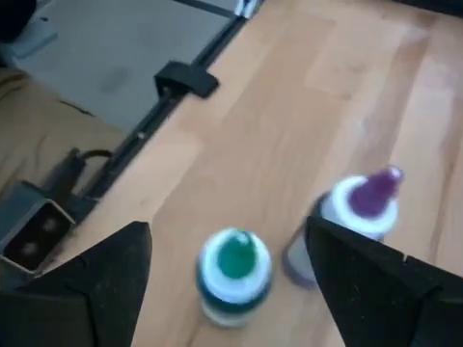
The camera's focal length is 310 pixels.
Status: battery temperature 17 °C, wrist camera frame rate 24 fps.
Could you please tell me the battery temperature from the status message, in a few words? It is 17 °C.
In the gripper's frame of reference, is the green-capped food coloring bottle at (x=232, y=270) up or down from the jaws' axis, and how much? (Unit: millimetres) Down 14 mm.
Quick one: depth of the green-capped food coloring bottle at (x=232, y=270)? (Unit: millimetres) 111 mm.
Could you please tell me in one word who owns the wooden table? Unknown
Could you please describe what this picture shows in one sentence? A slightly blurry view from above shows two small containers with coloured tops standing on a light wooden surface, with dark gripper fingers at the bottom edge and some dark equipment on the left.
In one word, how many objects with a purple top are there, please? One
